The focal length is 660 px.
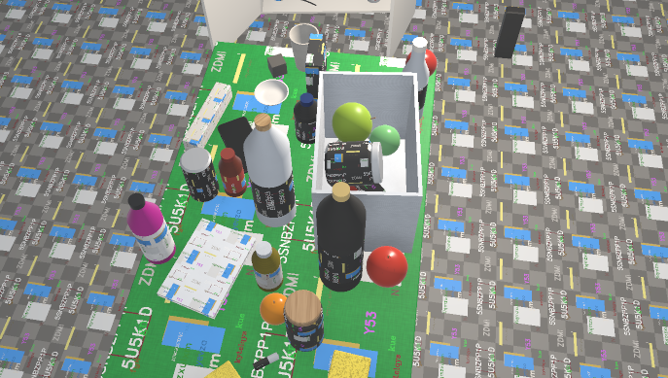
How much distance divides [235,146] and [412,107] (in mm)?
429

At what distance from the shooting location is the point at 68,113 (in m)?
2.628

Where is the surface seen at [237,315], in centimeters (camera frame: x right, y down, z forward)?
(-19.0, 25.0, 129.9)

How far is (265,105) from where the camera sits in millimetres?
1594

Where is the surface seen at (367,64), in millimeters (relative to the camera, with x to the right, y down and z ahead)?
(84, -316, 1664)

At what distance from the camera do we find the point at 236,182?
4.608 feet

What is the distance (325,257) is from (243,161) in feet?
1.243

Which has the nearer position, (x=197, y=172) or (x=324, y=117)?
(x=197, y=172)

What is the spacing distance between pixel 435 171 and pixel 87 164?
4.343ft

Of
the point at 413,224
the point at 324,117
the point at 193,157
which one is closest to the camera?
the point at 413,224

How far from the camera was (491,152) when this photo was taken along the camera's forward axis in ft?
8.223

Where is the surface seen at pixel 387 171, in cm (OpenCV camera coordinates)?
(12.0, -3.9, 148.1)

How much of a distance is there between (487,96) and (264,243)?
1.676 metres

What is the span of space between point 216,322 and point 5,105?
1867 millimetres

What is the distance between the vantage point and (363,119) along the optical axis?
1279mm

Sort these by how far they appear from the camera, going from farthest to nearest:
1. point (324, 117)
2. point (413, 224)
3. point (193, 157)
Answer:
1. point (324, 117)
2. point (193, 157)
3. point (413, 224)

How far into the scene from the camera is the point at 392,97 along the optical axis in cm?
140.8

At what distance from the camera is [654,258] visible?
7.415ft

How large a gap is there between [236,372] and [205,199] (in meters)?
0.396

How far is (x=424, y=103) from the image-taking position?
1533 mm

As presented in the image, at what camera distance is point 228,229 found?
1392 mm

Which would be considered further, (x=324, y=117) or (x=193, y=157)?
(x=324, y=117)

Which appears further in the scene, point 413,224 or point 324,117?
point 324,117
